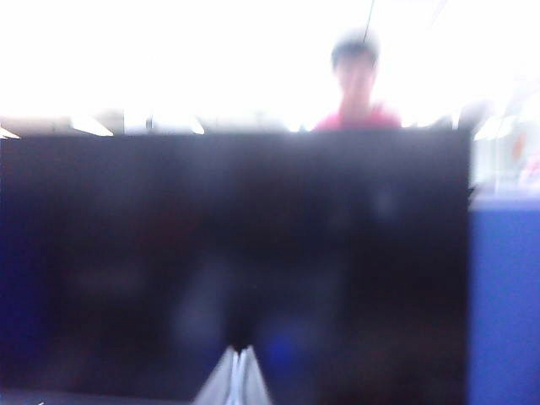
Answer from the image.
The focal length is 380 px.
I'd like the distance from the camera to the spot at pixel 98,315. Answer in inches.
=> 19.1
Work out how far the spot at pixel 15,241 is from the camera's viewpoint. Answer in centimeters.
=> 48.8
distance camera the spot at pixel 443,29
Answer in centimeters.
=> 301.7
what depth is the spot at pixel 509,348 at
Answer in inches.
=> 21.4
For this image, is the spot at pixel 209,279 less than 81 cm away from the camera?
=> yes
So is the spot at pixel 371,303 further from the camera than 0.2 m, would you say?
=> yes
